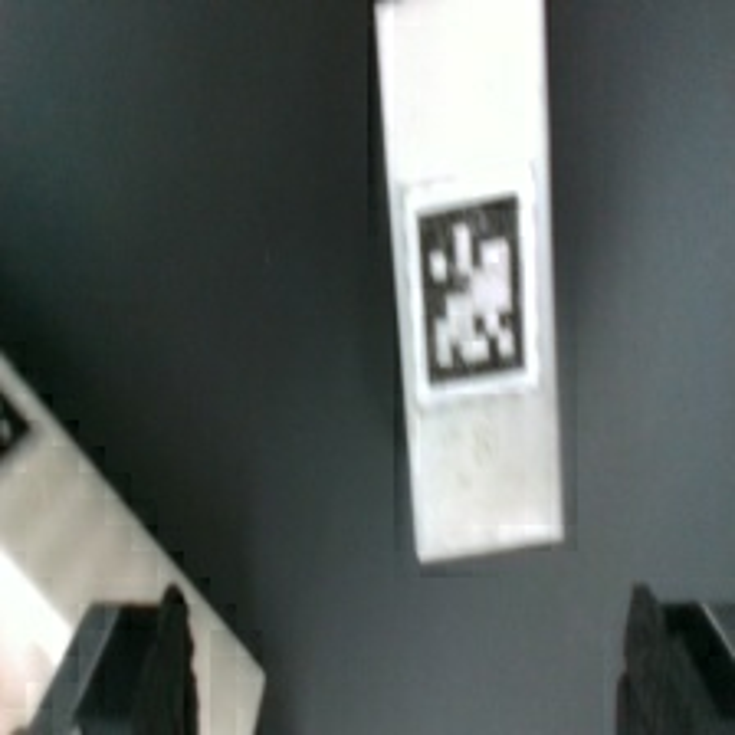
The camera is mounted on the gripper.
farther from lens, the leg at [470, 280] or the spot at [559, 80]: spot at [559, 80]
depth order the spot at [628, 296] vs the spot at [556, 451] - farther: spot at [628, 296]
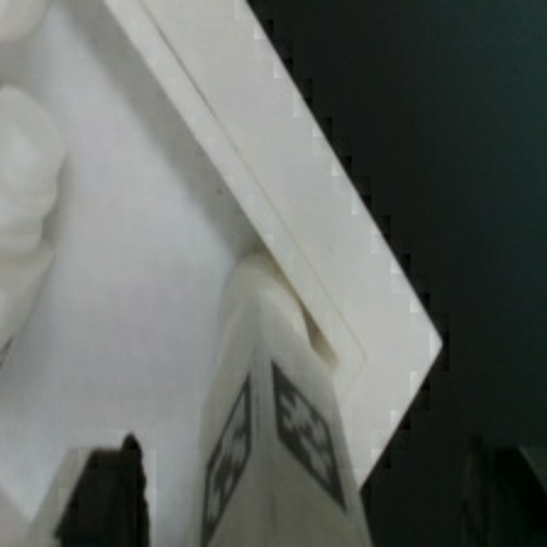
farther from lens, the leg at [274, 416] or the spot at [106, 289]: spot at [106, 289]
